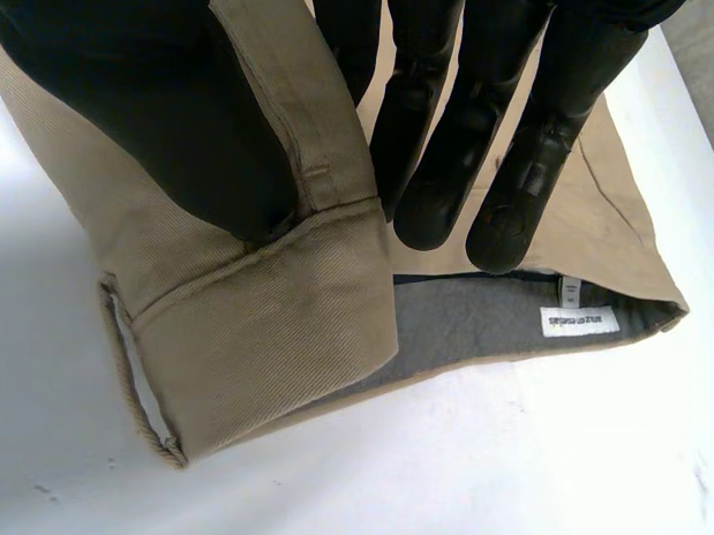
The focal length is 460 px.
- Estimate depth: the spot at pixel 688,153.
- Around 51.3 centimeters
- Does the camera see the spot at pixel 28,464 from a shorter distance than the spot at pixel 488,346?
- Yes
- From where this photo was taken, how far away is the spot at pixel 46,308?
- Around 13.8 centimeters
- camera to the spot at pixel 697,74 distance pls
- Around 59.3 centimeters
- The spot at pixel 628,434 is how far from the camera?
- Around 28.3 centimeters
